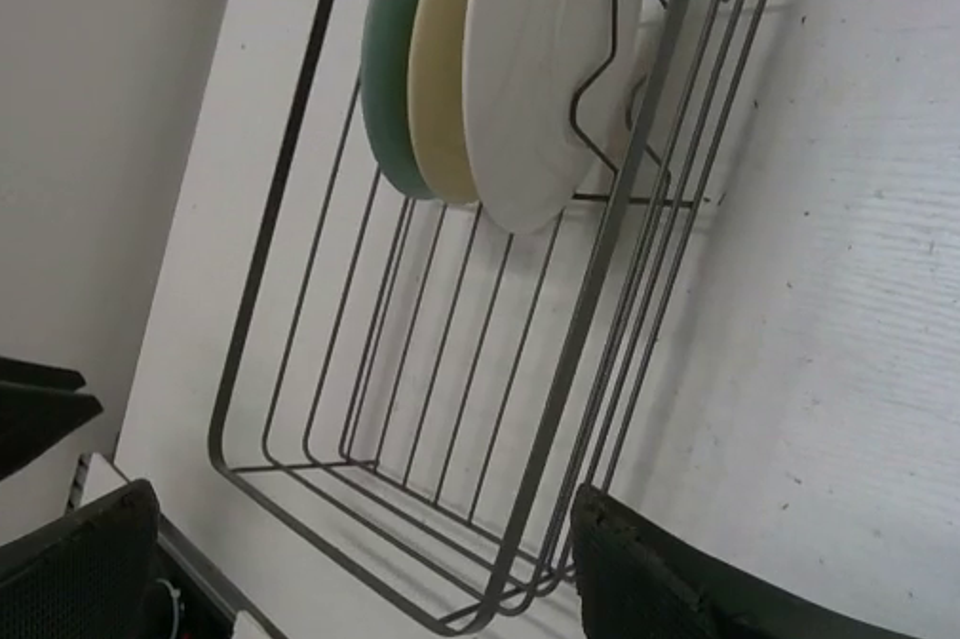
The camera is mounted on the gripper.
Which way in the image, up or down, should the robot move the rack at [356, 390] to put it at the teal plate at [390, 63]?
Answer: Up.
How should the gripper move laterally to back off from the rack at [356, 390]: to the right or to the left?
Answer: Right.
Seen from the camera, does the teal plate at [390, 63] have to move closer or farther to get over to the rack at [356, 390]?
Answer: Farther.
